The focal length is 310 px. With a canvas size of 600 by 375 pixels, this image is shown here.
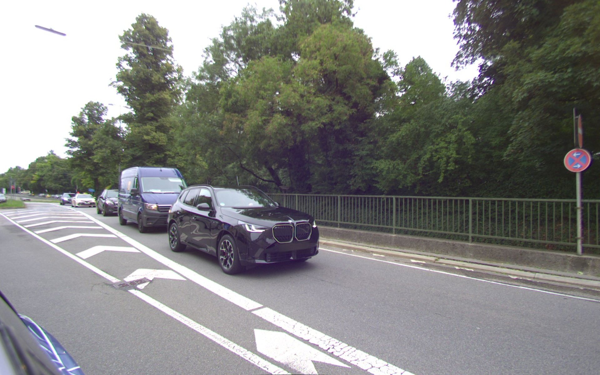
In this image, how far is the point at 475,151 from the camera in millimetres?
10904

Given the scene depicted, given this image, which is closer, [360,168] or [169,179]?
[169,179]

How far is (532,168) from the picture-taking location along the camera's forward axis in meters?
11.2

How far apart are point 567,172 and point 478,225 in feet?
10.8

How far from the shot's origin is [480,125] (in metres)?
13.3

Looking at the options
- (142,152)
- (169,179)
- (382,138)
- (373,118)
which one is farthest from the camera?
(142,152)

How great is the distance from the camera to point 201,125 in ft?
68.5

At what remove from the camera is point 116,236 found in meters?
10.7

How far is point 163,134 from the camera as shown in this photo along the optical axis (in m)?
36.5

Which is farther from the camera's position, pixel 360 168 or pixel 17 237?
pixel 360 168

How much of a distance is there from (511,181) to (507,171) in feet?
1.23

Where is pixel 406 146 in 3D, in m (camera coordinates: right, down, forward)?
(5.34, -1.86, 15.05)

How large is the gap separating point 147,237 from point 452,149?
11.0m

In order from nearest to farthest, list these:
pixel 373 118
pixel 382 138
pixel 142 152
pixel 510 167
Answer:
pixel 510 167
pixel 382 138
pixel 373 118
pixel 142 152

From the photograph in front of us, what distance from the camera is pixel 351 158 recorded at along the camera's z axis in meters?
15.9

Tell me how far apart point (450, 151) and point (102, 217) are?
19.7m

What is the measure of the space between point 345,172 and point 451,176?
6184mm

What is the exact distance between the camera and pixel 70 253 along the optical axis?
773cm

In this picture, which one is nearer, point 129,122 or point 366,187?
point 366,187

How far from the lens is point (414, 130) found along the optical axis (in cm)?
1306

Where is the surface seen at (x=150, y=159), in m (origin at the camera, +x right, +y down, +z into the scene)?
(-15.94, -2.87, 34.27)

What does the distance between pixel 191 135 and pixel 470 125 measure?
15879 millimetres

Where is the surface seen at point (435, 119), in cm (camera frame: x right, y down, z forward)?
(537, -250, 1198)
